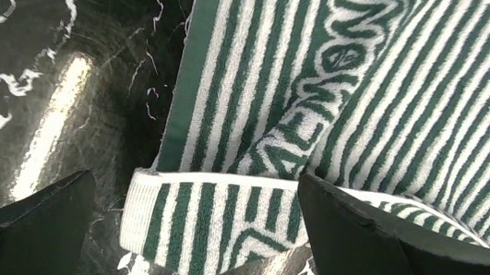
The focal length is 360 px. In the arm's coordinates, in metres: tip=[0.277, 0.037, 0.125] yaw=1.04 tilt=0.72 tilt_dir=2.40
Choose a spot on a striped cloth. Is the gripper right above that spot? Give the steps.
Striped cloth: at (338, 63)
Going straight down, the gripper lands at: (168, 136)
Gap right in the image ~ 0.122 m
Gap up in the image ~ 0.055 m
Image right, in the arm's axes = (cos(yaw), sin(yaw)) = (cos(1.04), sin(1.04)) = (0.506, 0.862)
Image up, in the arm's axes = (-sin(yaw), cos(yaw)) = (-0.862, 0.506)
Move = gap right * image right + gap up * image up = 0.122 * (0.506, 0.862) + 0.055 * (-0.862, 0.506) = (0.014, 0.133) m
Target = tip + move = (0.277, 0.037) + (0.014, 0.133) = (0.291, 0.170) m
Distance to move = sqrt(0.014**2 + 0.133**2) = 0.134 m
Lined up (within 0.02 m)? 0.134 >= 0.02, so no
